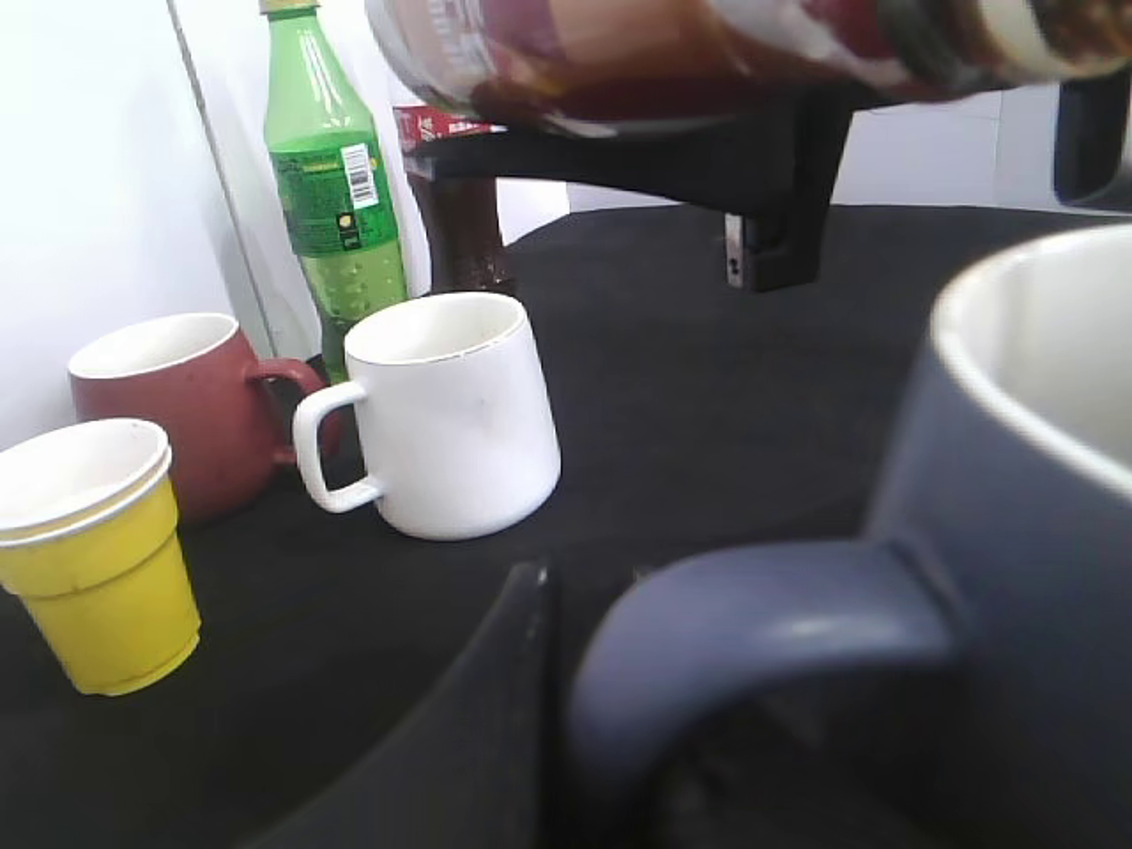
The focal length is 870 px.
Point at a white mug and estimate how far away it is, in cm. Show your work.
Location: (450, 418)
Opposite edges: (296, 448), (548, 397)
Size in the image = sqrt((548 - 296)^2 + (448 - 397)^2) = 257 px
Actual size ≈ 11.1 cm
Depth = focal length * actual size / size in the image = 870 * 11.1 / 257 = 37.6 cm
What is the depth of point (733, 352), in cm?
51.9
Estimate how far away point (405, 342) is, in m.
0.417
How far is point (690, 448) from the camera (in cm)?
42.3
